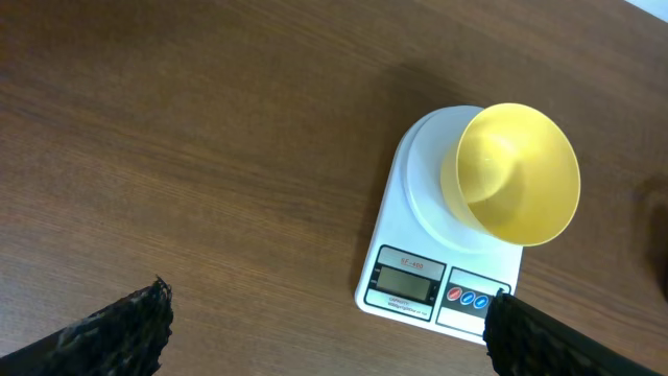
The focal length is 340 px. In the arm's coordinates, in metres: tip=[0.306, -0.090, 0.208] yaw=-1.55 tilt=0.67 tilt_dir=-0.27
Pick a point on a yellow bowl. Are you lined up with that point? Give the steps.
Yellow bowl: pixel (508, 167)
Spot straight below the gripper: (277, 269)
Error right in the image ~ 0.213 m
Error up in the image ~ 0.097 m
Image right, in the arm's axes = (cos(yaw), sin(yaw)) = (cos(-1.55), sin(-1.55)) = (0.021, -1.000)
Image up, in the arm's axes = (-sin(yaw), cos(yaw)) = (1.000, 0.021)
Move = error right * image right + error up * image up = 0.213 * (0.021, -1.000) + 0.097 * (1.000, 0.021) = (0.101, -0.211) m
Target = tip + move = (0.306, -0.090) + (0.101, -0.211) = (0.407, -0.301) m
Distance to move = sqrt(0.101**2 + (-0.211)**2) = 0.234 m
Lined up (within 0.02 m)? 0.234 >= 0.02, so no
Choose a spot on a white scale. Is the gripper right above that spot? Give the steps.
White scale: pixel (439, 266)
Spot straight below the gripper: (277, 269)
Error right in the image ~ 0.148 m
Error up in the image ~ 0.003 m
Image right, in the arm's axes = (cos(yaw), sin(yaw)) = (cos(-1.55), sin(-1.55)) = (0.021, -1.000)
Image up, in the arm's axes = (-sin(yaw), cos(yaw)) = (1.000, 0.021)
Move = error right * image right + error up * image up = 0.148 * (0.021, -1.000) + 0.003 * (1.000, 0.021) = (0.006, -0.148) m
Target = tip + move = (0.306, -0.090) + (0.006, -0.148) = (0.312, -0.238) m
Distance to move = sqrt(0.006**2 + (-0.148)**2) = 0.148 m
Lined up (within 0.02 m)? 0.148 >= 0.02, so no
